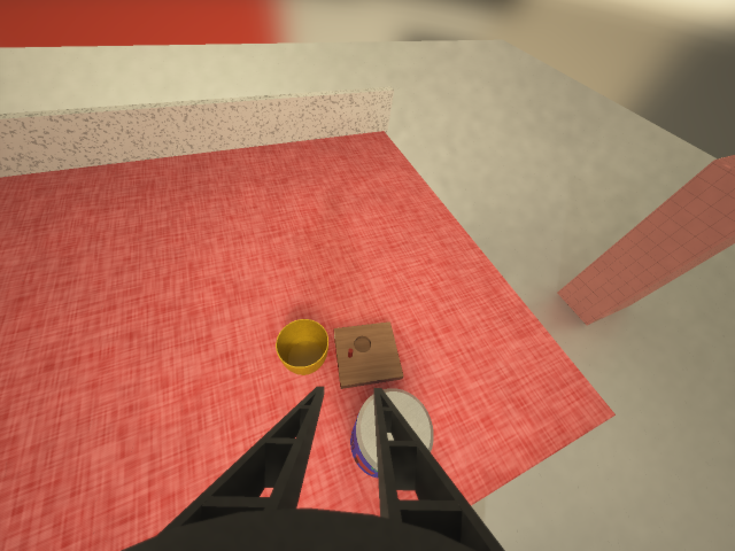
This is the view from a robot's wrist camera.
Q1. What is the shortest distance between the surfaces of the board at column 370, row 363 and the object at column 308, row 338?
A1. roughly 0.015 m

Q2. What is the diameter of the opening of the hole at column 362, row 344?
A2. roughly 0.025 m

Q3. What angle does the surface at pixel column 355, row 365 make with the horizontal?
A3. roughly 0°

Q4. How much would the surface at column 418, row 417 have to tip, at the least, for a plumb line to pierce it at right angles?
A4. roughly 1°

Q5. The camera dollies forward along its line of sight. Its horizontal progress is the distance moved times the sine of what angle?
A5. roughly 36°

